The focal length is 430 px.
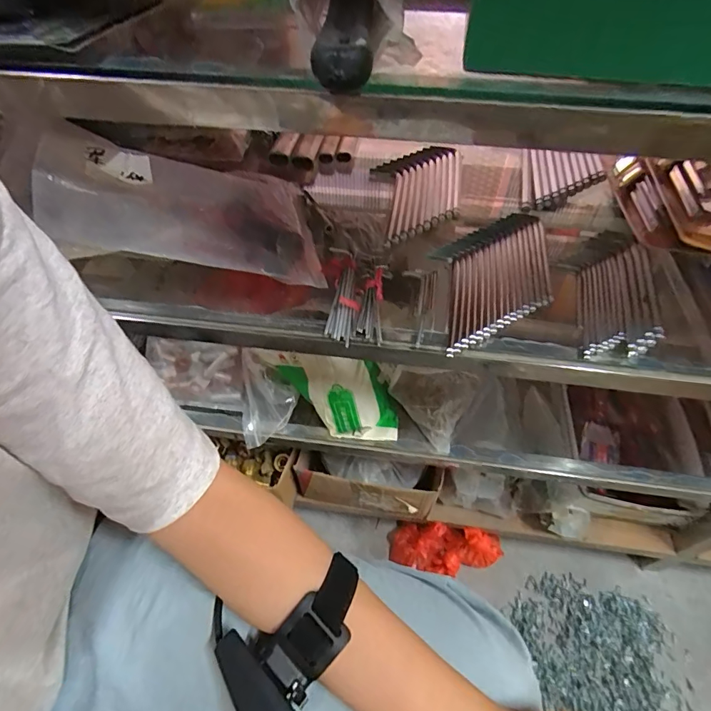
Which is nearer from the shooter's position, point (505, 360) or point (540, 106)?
point (540, 106)

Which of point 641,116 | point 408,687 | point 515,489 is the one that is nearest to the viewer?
point 641,116

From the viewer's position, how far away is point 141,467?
25.0 centimetres

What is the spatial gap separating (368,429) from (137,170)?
371mm

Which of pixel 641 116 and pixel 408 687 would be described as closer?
pixel 641 116

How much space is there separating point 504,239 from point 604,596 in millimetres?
669

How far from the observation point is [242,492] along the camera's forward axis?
0.293m

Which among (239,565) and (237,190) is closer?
(239,565)

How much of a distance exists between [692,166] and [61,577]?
700 mm

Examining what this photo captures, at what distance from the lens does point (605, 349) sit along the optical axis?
15.10 inches

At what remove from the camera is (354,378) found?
529 millimetres

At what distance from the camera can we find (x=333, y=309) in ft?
1.346

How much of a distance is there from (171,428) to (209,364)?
1.101 ft

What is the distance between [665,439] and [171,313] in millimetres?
778

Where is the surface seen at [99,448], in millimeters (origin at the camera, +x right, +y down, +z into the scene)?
(-138, 50, 234)

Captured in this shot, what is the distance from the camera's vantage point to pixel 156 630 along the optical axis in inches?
11.81

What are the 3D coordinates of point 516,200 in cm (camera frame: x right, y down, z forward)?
(19.6, -18.8, 52.7)

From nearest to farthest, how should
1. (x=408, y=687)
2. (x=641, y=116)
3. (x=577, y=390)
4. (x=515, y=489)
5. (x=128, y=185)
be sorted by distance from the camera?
(x=641, y=116)
(x=408, y=687)
(x=128, y=185)
(x=577, y=390)
(x=515, y=489)

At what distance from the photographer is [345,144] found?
563mm

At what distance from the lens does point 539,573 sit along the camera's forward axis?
780 millimetres

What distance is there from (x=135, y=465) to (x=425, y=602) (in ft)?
0.791

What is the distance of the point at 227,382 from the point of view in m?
0.595

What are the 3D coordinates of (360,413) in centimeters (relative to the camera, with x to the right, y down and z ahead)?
(0.6, 7.2, 53.9)
